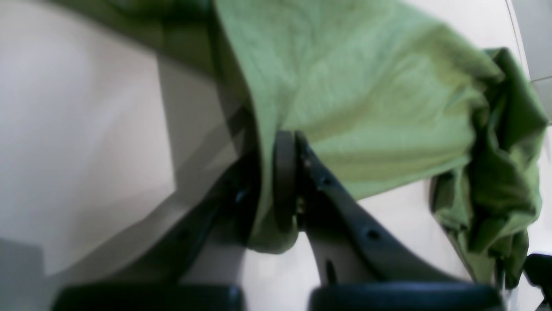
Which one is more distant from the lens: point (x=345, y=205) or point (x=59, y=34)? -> Point (x=59, y=34) lies farther out.
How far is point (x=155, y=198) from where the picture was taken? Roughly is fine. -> About 106 millimeters.
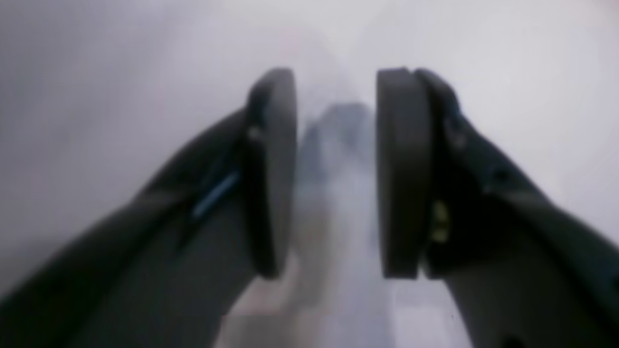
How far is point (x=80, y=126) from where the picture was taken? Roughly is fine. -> About 137 millimeters.
